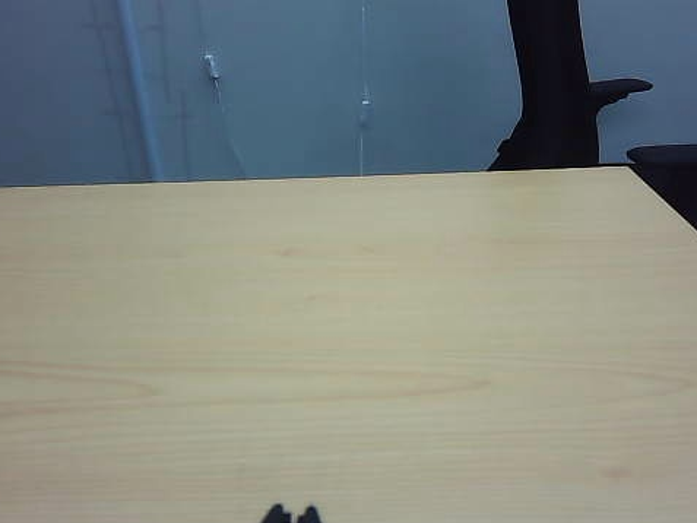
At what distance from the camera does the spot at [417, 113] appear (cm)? 179.0cm
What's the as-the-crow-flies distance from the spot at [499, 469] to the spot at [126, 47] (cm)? 164.3cm
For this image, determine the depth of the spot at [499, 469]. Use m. 0.335m
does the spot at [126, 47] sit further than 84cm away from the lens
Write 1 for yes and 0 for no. 1
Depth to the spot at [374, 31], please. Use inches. 67.1in
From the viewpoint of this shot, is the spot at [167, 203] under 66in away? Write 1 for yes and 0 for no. 1
